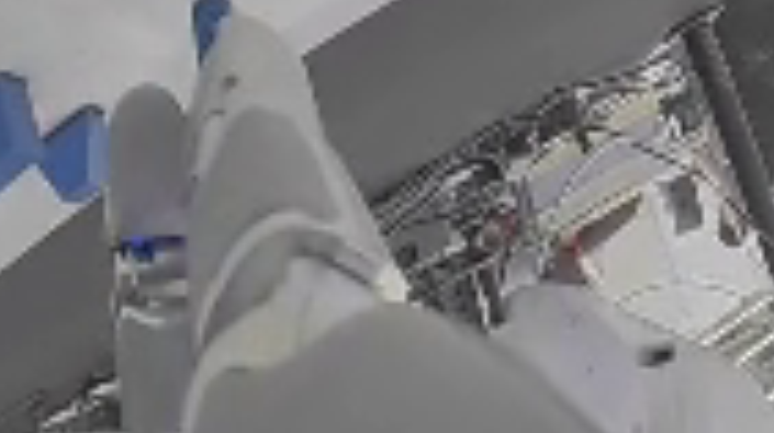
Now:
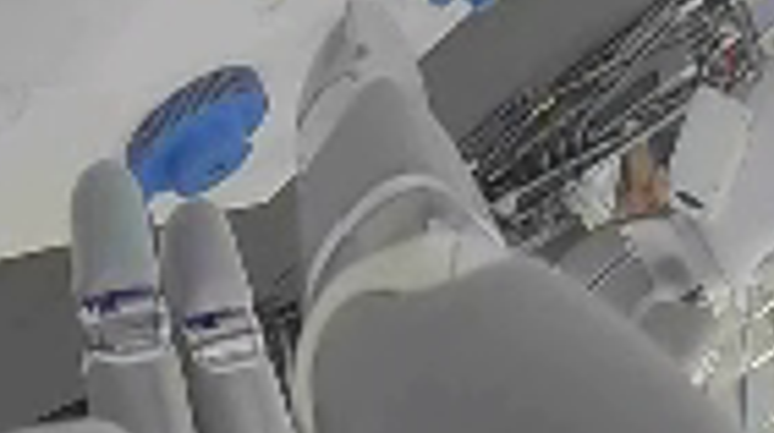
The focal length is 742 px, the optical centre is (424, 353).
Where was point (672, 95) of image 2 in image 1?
[440, 268]
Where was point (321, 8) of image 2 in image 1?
out of view
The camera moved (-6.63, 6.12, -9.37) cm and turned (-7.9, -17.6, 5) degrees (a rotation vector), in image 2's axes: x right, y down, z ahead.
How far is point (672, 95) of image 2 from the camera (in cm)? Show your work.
Same point in image 1: (440, 268)
Lens distortion: too large to triangulate
Depth by eye ≈ 81.1 cm
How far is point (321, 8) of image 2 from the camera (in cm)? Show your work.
Same point in image 1: out of view, so can't triangulate
Depth by eye ≈ 26.9 cm
